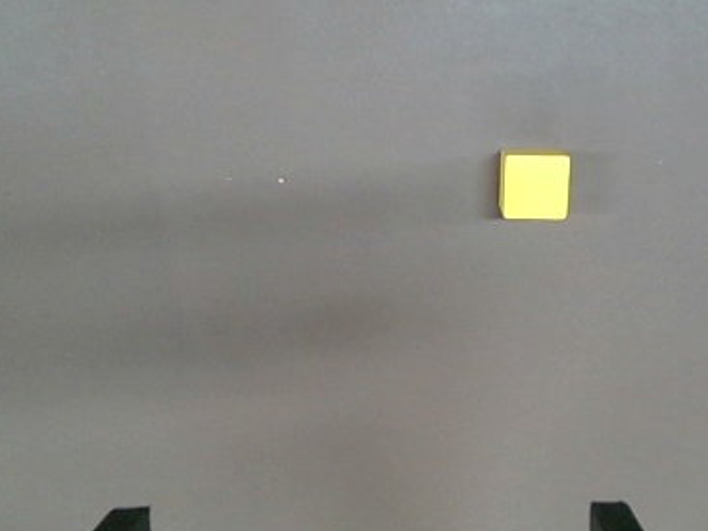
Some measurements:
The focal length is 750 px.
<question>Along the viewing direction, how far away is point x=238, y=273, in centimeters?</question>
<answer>65.7 centimeters</answer>
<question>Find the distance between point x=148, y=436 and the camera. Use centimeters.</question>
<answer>71.0 centimeters</answer>
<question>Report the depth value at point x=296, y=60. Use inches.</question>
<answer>23.7 inches</answer>
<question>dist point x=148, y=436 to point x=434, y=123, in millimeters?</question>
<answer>390 millimeters</answer>
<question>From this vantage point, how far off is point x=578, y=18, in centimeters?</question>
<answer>56.4 centimeters</answer>
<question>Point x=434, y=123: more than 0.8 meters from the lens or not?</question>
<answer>No</answer>
